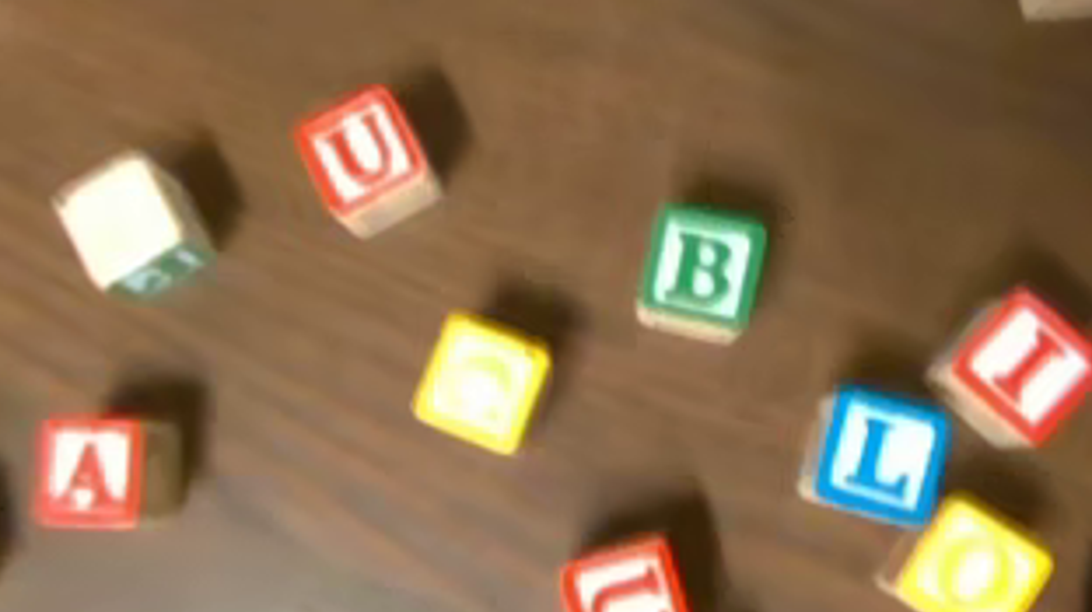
Looking at the yellow cube at column 477, row 389, how wide is it?
=> ~3.0 centimetres
Let's figure out how wide the blue-faced cube at column 873, row 463 is.
=> ~3.3 centimetres
What is the depth value of the yellow cube at column 477, row 389?
=> ~31.2 centimetres
